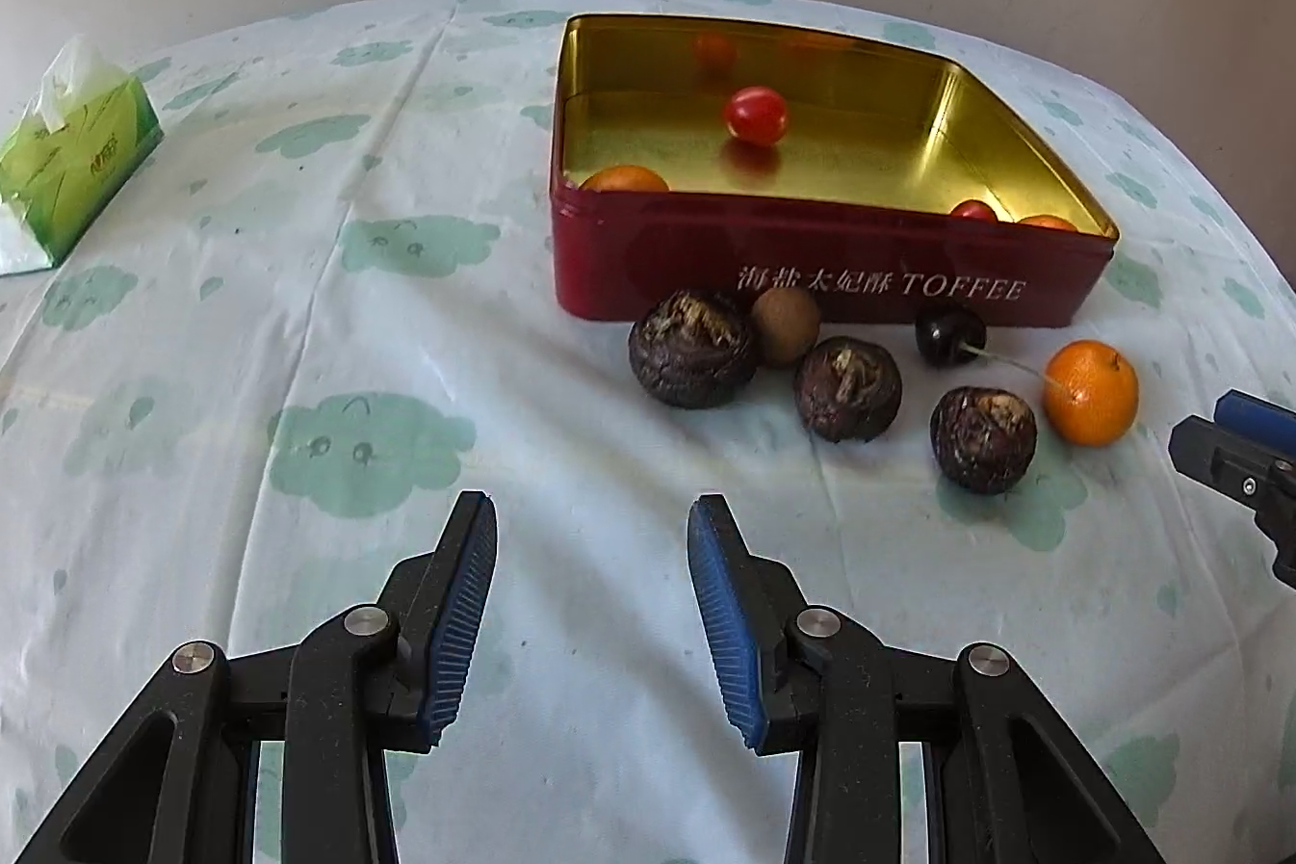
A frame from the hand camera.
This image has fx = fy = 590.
If the camera pans right, will the brown round fruit @ (844, 382) drift toward the middle of the frame?

yes

A horizontal line sweeps down the photo from the top edge. Which of the tomato @ (754, 113) or the brown round fruit @ (844, 382) does it touch first?

the tomato

If this image loads line by line from the bottom up, which of the dark brown wrinkled fruit @ (694, 352) or the tomato @ (754, 113) appears on screen first?

the dark brown wrinkled fruit

With only the camera's flash lighting them and equally reflective surfaces, which should I tell someone will look dimmer, the dark brown wrinkled fruit @ (694, 352) or the tomato @ (754, 113)?

the tomato

To move the brown round fruit @ (844, 382) to the centre of the picture, should it be slid right or left?

left

